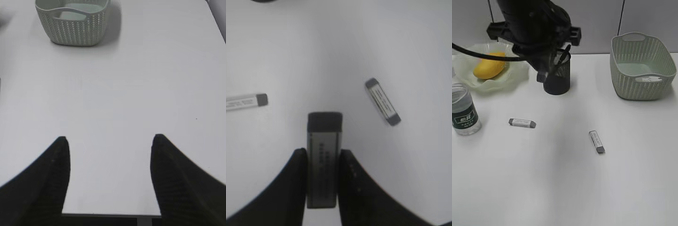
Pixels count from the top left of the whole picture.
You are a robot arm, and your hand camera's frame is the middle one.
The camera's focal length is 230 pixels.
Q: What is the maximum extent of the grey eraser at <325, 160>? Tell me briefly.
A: Around 2.0 inches long.
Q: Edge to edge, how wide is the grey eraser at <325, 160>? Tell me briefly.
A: About 0.6 inches across.
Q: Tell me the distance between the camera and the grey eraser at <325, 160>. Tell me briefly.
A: 4.4 inches or so.
